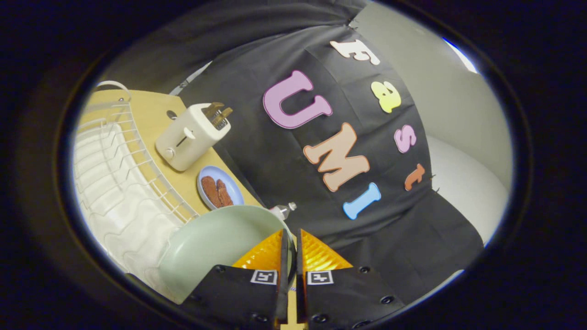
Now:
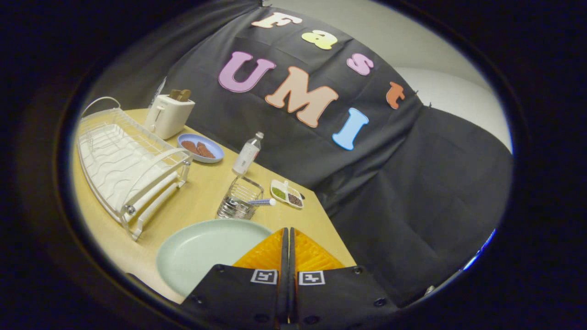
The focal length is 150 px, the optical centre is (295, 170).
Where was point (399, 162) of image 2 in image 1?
[385, 236]
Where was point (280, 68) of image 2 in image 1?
[334, 118]
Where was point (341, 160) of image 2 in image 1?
[340, 226]
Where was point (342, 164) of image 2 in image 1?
[339, 229]
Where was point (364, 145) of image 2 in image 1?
[365, 218]
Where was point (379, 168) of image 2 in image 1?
[366, 236]
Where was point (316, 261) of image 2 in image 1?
on the gripper
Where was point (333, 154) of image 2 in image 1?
[336, 219]
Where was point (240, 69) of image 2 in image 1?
[292, 97]
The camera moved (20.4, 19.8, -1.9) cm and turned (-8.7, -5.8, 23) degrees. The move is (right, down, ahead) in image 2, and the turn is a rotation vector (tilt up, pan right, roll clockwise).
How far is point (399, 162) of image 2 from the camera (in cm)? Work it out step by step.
Match in image 1: (385, 236)
Lens distortion: too large to triangulate
Depth ≈ 95.7 cm
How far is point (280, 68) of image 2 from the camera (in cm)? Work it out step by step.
Match in image 1: (334, 118)
Lens distortion: too large to triangulate
Depth ≈ 67.5 cm
